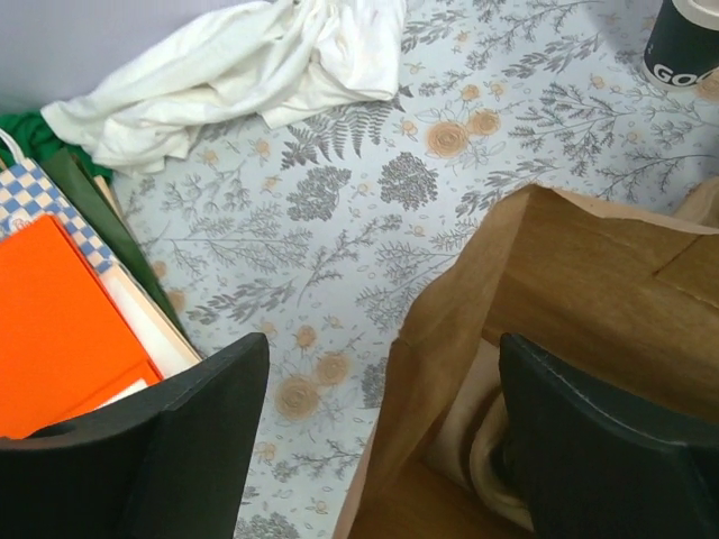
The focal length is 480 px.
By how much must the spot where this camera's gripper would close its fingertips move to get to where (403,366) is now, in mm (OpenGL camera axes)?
(4, -7, 11)

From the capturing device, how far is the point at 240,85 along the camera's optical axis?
0.49 m

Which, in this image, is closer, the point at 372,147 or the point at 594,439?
the point at 594,439

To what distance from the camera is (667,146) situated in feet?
1.43

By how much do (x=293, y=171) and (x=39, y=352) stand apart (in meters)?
0.28

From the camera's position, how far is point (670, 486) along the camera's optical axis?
57mm

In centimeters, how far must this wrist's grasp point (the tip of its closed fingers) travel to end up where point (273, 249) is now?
35.0

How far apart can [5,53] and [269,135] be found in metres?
0.25

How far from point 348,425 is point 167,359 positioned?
0.17 metres

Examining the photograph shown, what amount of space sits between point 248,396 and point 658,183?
0.44 m

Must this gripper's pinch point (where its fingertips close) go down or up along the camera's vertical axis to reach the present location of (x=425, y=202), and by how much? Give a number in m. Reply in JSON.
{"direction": "up", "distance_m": 0.085}

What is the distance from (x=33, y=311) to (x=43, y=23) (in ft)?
0.87

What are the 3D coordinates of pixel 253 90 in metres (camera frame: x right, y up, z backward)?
(-0.105, 0.179, -0.490)

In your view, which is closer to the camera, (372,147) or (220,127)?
(372,147)

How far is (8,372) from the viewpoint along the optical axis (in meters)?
0.44

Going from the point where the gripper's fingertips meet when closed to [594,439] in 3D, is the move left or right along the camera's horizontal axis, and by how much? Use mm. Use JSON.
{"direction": "right", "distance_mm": 32}

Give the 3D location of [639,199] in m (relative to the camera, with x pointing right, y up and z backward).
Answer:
(0.259, 0.065, -0.428)

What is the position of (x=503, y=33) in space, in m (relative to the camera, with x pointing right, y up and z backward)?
(0.154, 0.252, -0.504)

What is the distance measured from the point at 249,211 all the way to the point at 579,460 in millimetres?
452

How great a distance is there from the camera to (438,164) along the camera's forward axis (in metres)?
0.48

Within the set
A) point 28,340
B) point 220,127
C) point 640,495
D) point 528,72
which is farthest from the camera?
point 220,127

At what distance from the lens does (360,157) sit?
1.622 ft

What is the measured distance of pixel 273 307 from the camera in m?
0.47

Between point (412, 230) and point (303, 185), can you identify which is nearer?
point (412, 230)

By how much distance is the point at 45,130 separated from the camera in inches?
21.45

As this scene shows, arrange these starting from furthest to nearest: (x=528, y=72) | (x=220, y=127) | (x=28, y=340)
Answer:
(x=220, y=127) > (x=528, y=72) > (x=28, y=340)

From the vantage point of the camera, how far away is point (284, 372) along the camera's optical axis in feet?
1.47
